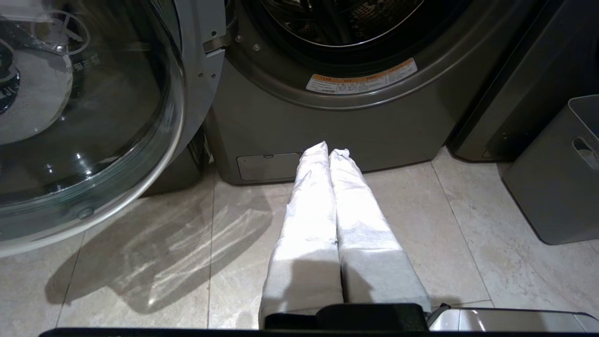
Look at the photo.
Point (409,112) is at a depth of 29.2 inches.
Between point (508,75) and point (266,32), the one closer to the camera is point (266,32).
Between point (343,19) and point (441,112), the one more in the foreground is point (441,112).
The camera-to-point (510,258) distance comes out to 31.2 inches.
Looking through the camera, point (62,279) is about 29.8 inches away.
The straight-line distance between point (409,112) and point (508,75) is 9.6 inches.
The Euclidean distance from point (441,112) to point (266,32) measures 19.2 inches.
